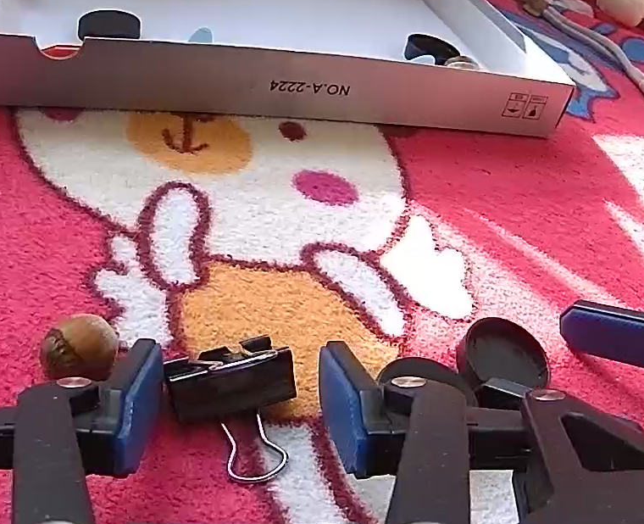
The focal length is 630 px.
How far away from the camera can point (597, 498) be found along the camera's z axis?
2.71 inches

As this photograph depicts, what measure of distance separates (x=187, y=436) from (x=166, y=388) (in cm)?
1.7

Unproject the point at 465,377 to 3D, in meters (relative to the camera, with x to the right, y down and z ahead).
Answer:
(0.045, 0.036, 0.190)

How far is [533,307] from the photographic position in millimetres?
235

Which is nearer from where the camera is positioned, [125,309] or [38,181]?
[125,309]

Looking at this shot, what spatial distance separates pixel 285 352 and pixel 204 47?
147 mm

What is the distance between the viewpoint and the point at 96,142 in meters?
0.241

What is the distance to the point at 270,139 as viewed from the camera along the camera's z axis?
0.884 ft

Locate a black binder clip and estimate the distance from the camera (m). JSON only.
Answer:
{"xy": [230, 388], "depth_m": 0.155}

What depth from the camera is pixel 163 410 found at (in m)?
0.162

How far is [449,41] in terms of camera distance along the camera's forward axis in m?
0.405

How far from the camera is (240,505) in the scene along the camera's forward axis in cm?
14.8

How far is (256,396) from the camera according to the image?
0.520 ft

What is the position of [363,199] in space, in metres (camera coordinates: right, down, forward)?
(0.017, -0.025, 0.254)

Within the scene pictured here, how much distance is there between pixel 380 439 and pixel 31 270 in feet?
0.442

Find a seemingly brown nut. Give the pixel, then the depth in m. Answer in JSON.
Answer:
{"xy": [78, 345], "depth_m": 0.156}

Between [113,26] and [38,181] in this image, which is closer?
[38,181]

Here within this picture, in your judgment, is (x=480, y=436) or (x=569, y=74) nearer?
(x=480, y=436)

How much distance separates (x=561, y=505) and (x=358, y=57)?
23.5 centimetres
